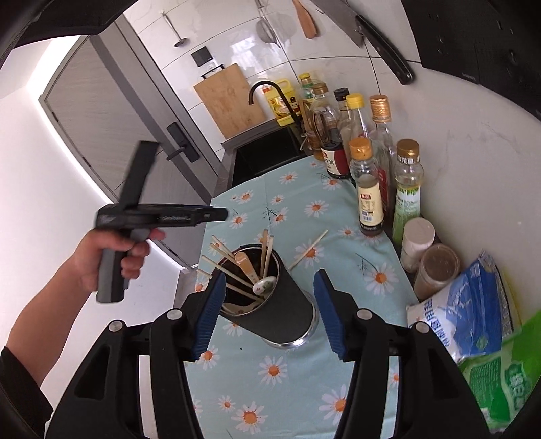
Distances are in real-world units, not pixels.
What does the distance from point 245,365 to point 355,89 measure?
1.965 ft

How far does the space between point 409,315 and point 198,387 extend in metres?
0.41

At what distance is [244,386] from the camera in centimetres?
28.4

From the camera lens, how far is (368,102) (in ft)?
1.10

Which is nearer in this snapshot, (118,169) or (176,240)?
(118,169)

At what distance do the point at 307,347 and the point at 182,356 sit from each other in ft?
0.97

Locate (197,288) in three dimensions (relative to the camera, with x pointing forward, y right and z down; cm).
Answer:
(49.3, -18.1, 16.5)

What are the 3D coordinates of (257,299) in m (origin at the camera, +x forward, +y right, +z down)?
(0.287, -0.016, 0.109)

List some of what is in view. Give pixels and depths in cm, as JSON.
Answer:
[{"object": "black utensil holder", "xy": [284, 311], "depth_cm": 24.1}, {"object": "white ceramic spoon", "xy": [265, 285], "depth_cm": 22.4}, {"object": "wooden spoon", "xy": [246, 267], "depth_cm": 27.7}]

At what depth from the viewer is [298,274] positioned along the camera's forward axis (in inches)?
15.93

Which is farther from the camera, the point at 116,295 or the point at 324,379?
the point at 324,379

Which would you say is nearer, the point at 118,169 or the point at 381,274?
the point at 381,274

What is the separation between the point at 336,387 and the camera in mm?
231

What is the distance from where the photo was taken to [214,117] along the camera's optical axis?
97.6 centimetres

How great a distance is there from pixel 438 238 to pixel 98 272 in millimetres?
498

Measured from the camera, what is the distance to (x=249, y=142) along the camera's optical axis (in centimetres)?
103.0

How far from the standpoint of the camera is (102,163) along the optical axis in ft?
3.50

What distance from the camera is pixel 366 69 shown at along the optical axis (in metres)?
0.26
